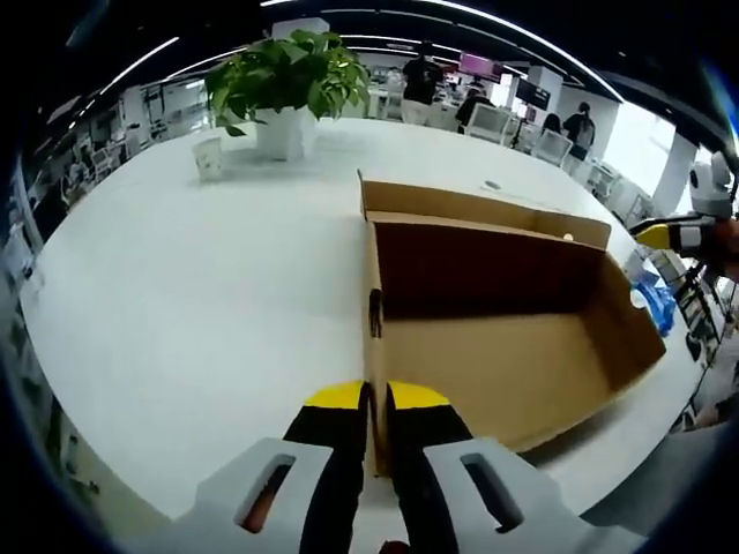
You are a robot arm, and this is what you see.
Tell me the distance from the viewpoint to the surface at (441, 80). Reply in plain English.
2024 mm or so.
Which is nearer in depth, the surface at (185, 352) or the surface at (460, 177)? Reply in plain English.
Looks like the surface at (185, 352).
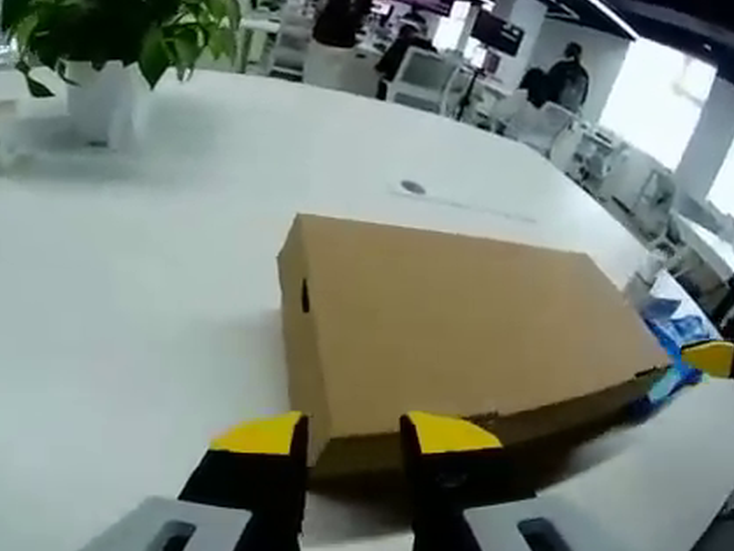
Tell me the distance from the viewpoint to the surface at (160, 420). Reply in plain English.
191 mm or so.
Which is nearer in depth, the surface at (467, 200) or the surface at (327, 306)? Reply in plain English.
Looks like the surface at (327, 306).
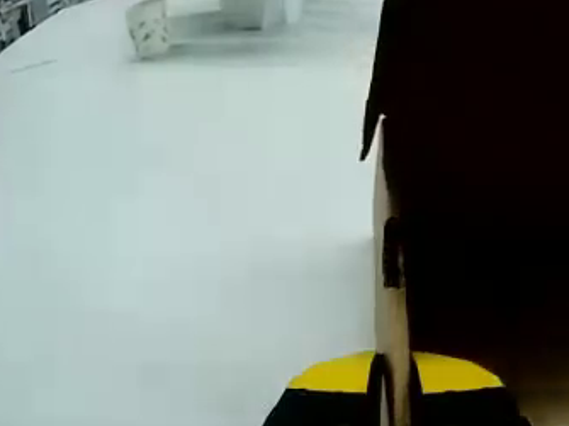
Tell me the distance from the viewpoint to the surface at (197, 162). Reply in plain English.
301 mm or so.
Which is nearer in depth, the surface at (143, 165) or the surface at (99, 262)? Reply in plain English.
Looks like the surface at (99, 262).
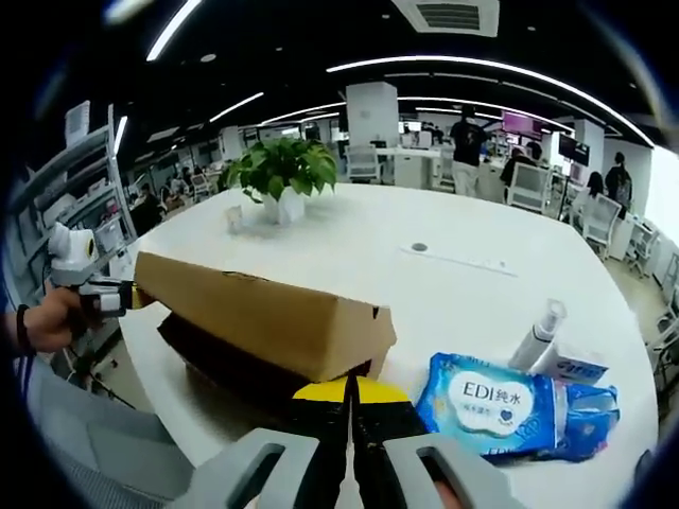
Tell me the distance from the viewpoint to the surface at (163, 274). Reply in plain English.
157 mm or so.
Which is nearer in depth, the surface at (505, 265) or the surface at (376, 420)? Reply in plain English.
Looks like the surface at (376, 420).
